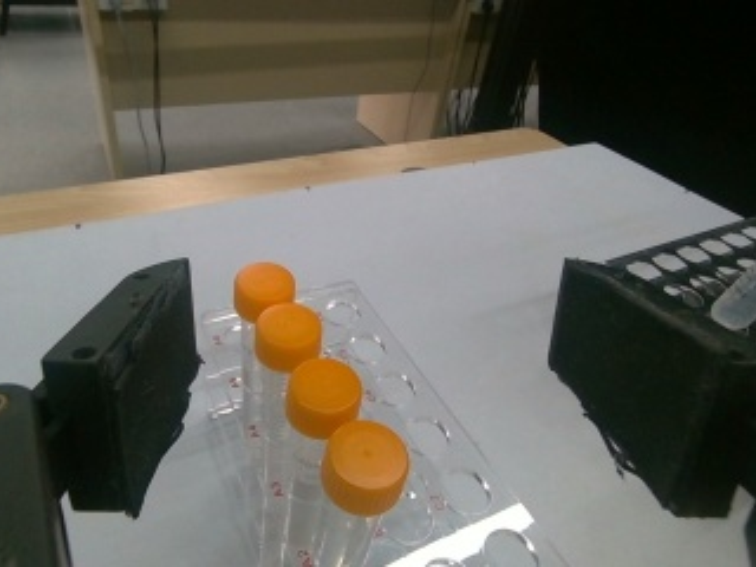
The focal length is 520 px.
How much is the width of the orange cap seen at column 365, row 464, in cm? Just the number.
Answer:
2.0
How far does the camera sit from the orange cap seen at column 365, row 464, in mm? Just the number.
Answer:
123
